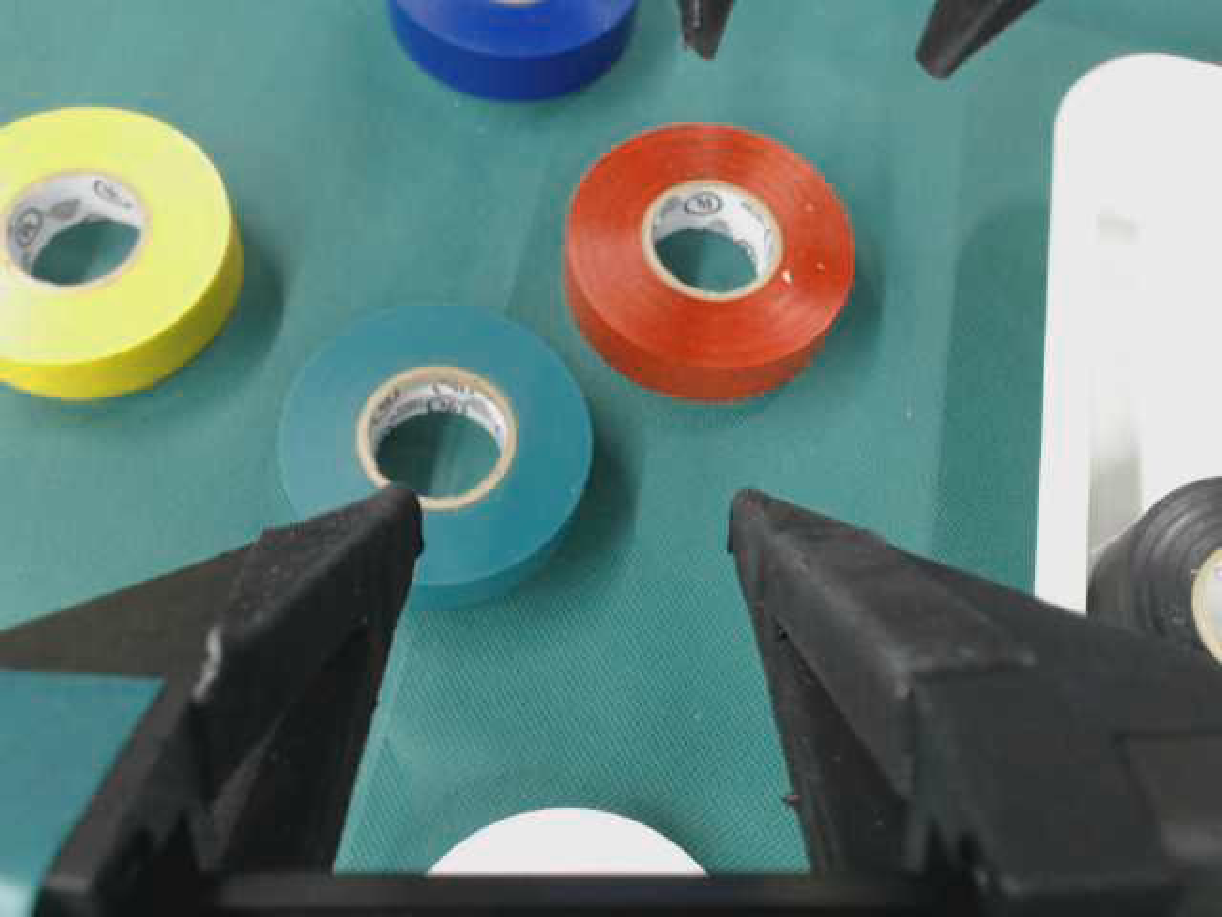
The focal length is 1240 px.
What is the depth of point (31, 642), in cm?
9.4
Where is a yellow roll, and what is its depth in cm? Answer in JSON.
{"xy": [107, 335], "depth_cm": 28.7}
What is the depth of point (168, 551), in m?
0.287
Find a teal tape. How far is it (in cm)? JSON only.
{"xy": [472, 363], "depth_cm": 29.4}
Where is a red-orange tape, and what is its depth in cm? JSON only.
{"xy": [684, 342], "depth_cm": 30.0}
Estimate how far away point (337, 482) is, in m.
0.278
